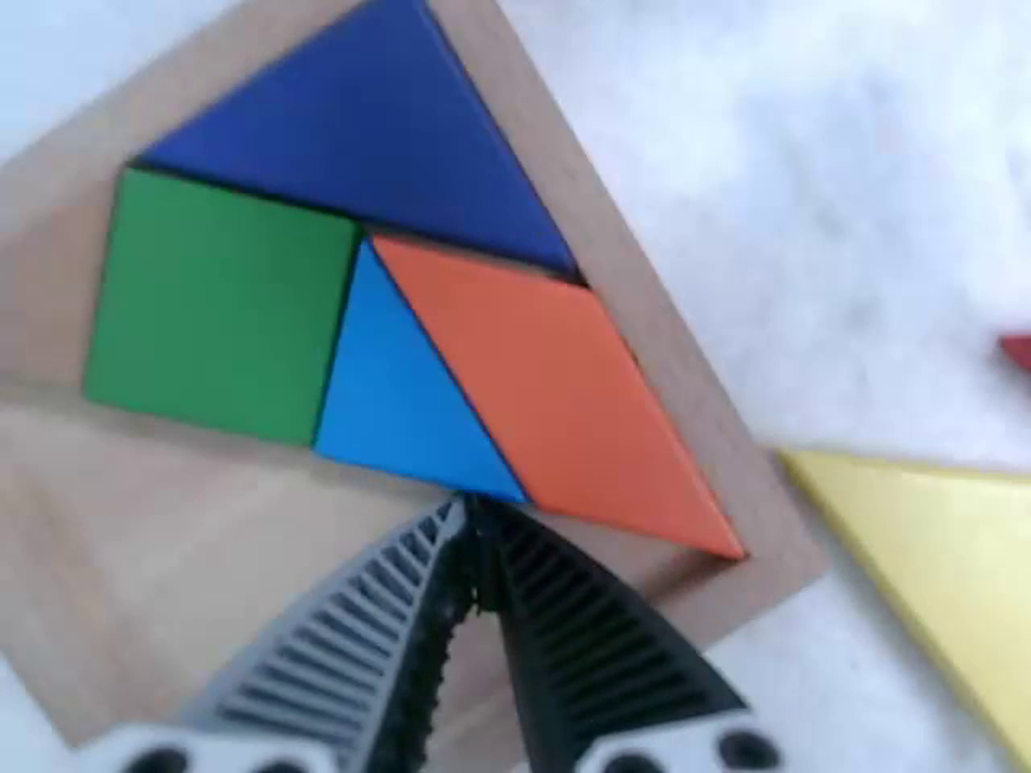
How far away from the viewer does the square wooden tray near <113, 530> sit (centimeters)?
12.4

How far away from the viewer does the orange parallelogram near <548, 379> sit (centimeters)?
11.5

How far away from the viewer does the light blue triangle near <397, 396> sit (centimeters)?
11.5

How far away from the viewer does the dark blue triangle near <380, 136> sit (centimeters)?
11.0

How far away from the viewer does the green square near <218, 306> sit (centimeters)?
11.4

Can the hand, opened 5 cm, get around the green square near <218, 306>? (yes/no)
Yes.

